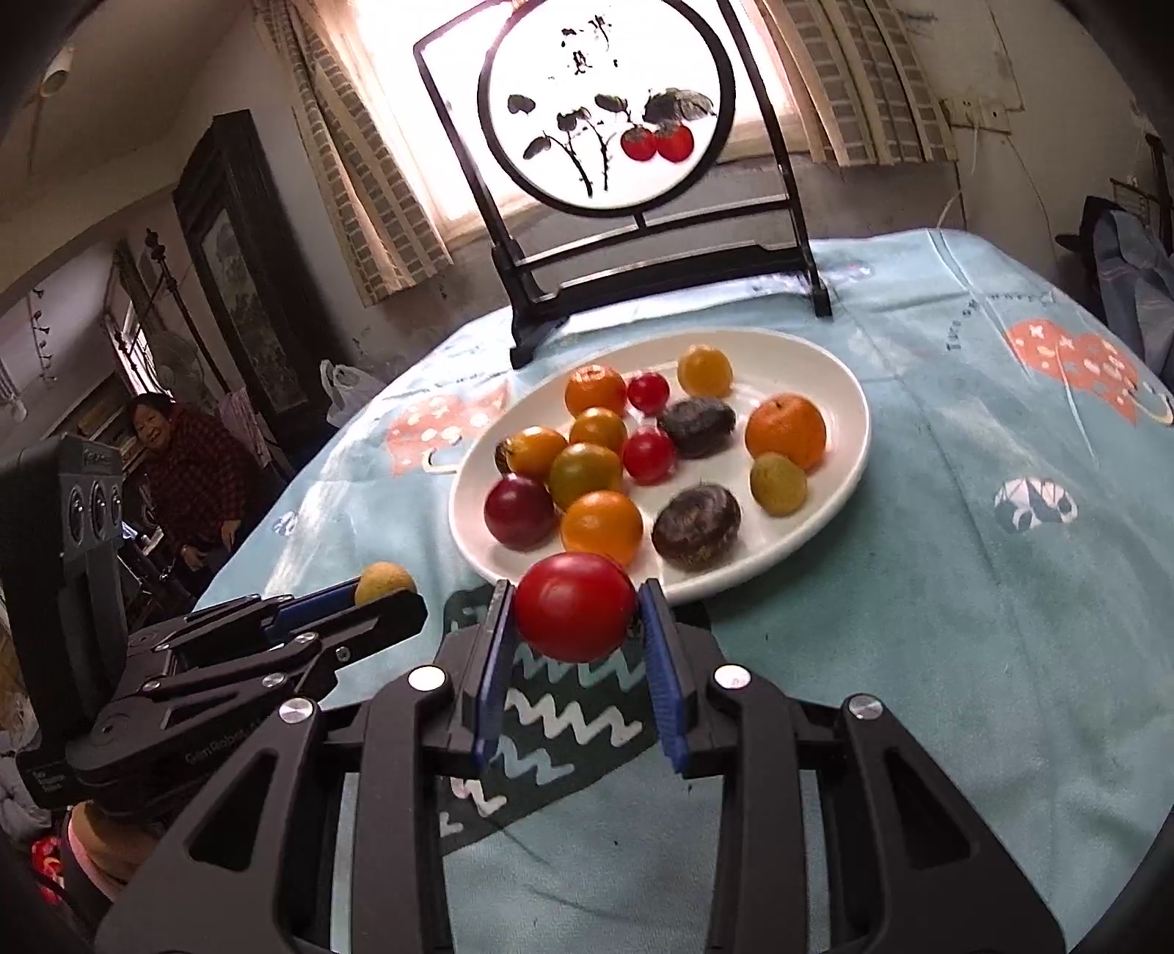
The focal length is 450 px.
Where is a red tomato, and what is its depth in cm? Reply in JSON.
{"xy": [574, 617], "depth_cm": 10.5}
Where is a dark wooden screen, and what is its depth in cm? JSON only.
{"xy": [610, 118], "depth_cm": 36.5}
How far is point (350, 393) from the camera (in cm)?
116.2
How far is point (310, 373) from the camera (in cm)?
140.2
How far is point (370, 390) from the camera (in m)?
1.21
